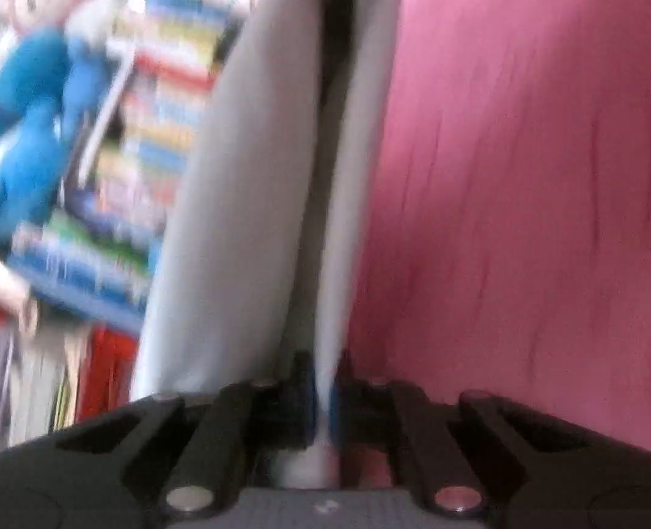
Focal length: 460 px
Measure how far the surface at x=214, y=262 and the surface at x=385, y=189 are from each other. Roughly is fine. roughly 13 cm
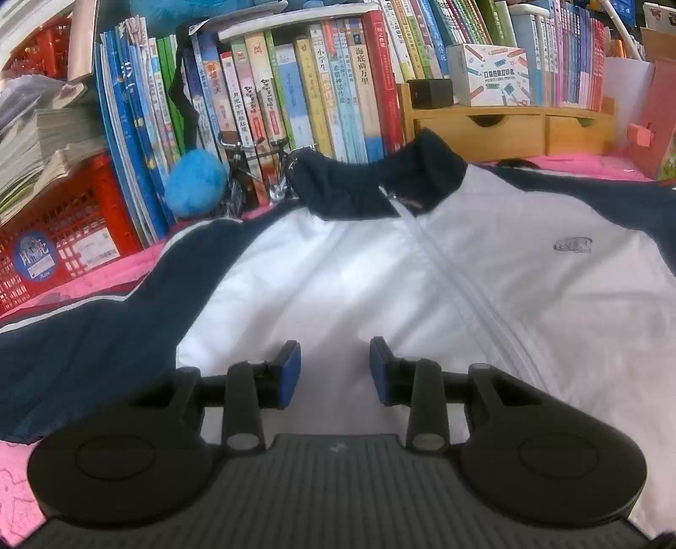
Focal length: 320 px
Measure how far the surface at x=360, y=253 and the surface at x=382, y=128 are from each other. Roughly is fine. roughly 23 cm
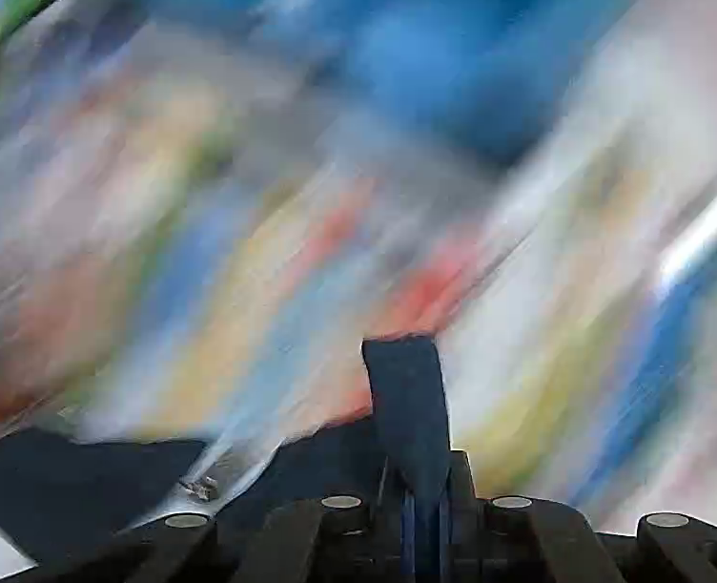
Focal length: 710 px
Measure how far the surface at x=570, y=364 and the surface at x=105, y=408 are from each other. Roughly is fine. roughly 23 cm
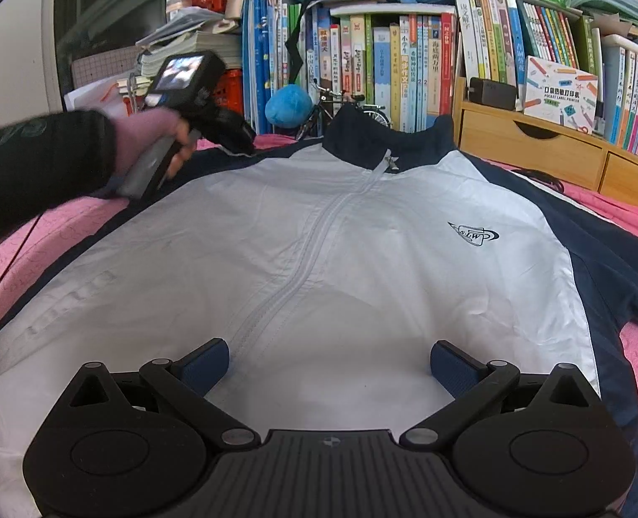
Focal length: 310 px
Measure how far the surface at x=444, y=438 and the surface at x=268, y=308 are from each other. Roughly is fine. roughly 13 cm
